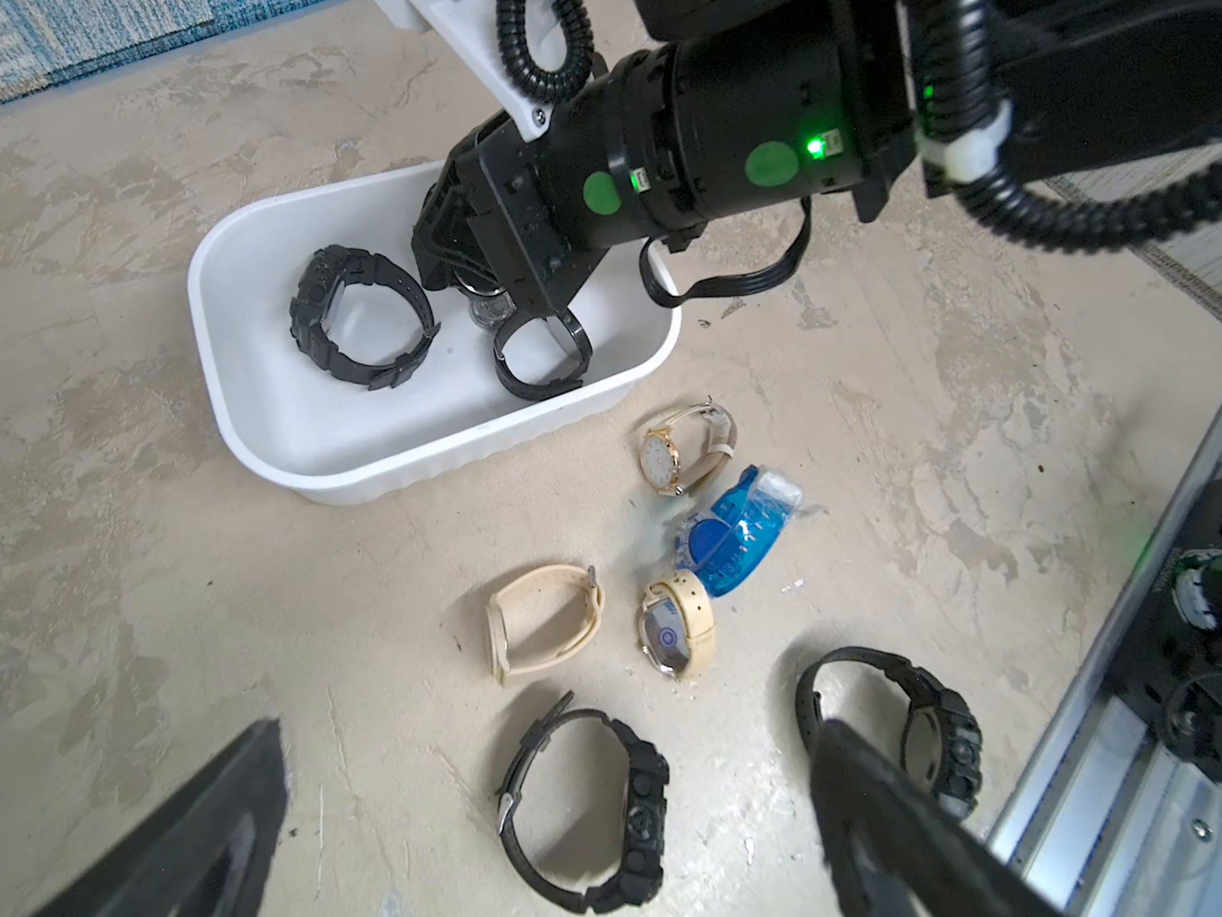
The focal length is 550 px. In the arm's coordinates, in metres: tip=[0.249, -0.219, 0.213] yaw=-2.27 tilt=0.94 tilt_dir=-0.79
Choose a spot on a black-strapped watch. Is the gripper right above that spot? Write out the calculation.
Black-strapped watch: pixel (540, 357)
Going straight down, the gripper lands at: (501, 734)
Gap right in the picture ≈ 0.016 m
Gap up in the picture ≈ 0.200 m
Picture right, in the arm's axes = (cos(yaw), sin(yaw)) = (cos(-2.27), sin(-2.27)) = (-0.644, -0.765)
Picture up, in the arm's axes = (-sin(yaw), cos(yaw)) = (0.765, -0.644)
Move = gap right × picture right + gap up × picture up = 0.016 × (-0.644, -0.765) + 0.200 × (0.765, -0.644) = (0.143, -0.141) m
Goal = tip + move = (0.249, -0.219) + (0.143, -0.141) = (0.392, -0.360) m
Length of the move = √(0.143² + (-0.141)²) = 0.201 m
Lined up (within 0.02 m)? 0.201 ≥ 0.02, so no
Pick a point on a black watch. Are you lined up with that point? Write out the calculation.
Black watch: pixel (581, 805)
Going straight down, the gripper lands at: (501, 734)
Gap right in the picture ≈ 0.039 m
Gap up in the picture ≈ -0.029 m
Picture right, in the arm's axes = (cos(yaw), sin(yaw)) = (cos(-2.27), sin(-2.27)) = (-0.644, -0.765)
Picture up, in the arm's axes = (-sin(yaw), cos(yaw)) = (0.765, -0.644)
Move = gap right × picture right + gap up × picture up = 0.039 × (-0.644, -0.765) + (-0.029) × (0.765, -0.644) = (-0.047, -0.011) m
Goal = tip + move = (0.249, -0.219) + (-0.047, -0.011) = (0.202, -0.230) m
Length of the move = √((-0.047)² + (-0.011)²) = 0.048 m
Lined up (within 0.02 m)? 0.048 ≥ 0.02, so no
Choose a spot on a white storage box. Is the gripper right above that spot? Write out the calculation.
White storage box: pixel (200, 293)
Going straight down, the gripper lands at: (501, 734)
Gap right in the picture ≈ -0.156 m
Gap up in the picture ≈ 0.177 m
Picture right, in the arm's axes = (cos(yaw), sin(yaw)) = (cos(-2.27), sin(-2.27)) = (-0.644, -0.765)
Picture up, in the arm's axes = (-sin(yaw), cos(yaw)) = (0.765, -0.644)
Move = gap right × picture right + gap up × picture up = -0.156 × (-0.644, -0.765) + 0.177 × (0.765, -0.644) = (0.236, 0.005) m
Goal = tip + move = (0.249, -0.219) + (0.236, 0.005) = (0.485, -0.214) m
Length of the move = √(0.236² + 0.005²) = 0.236 m
Lined up (within 0.02 m)? 0.236 ≥ 0.02, so no
